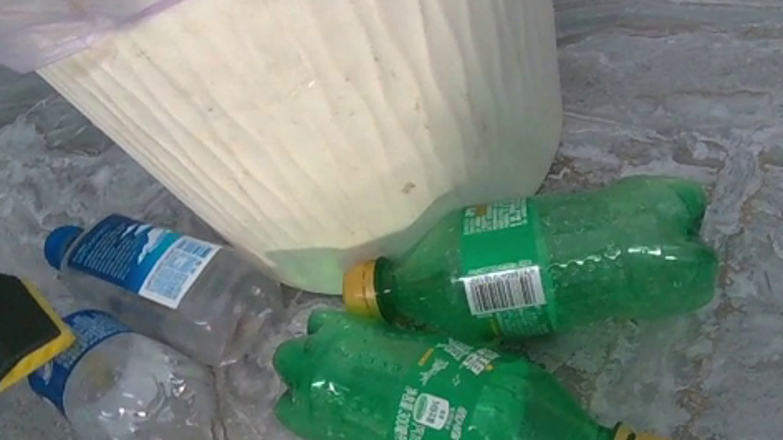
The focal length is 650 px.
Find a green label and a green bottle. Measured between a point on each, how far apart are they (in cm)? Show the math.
Green label: at (505, 282), depth ~ 26.2 cm
Green bottle: at (472, 422), depth ~ 22.9 cm
Difference in the image plane ~ 5.3 cm
Depth difference = 26.2 - 22.9 = 3.3 cm
Total distance = sqrt(difference in the image plane**2 + depth difference**2) = sqrt(5.3**2 + 3.3**2) = 6.2 cm
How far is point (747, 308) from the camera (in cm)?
28.0
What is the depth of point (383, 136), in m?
0.25
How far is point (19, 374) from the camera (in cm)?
27.2
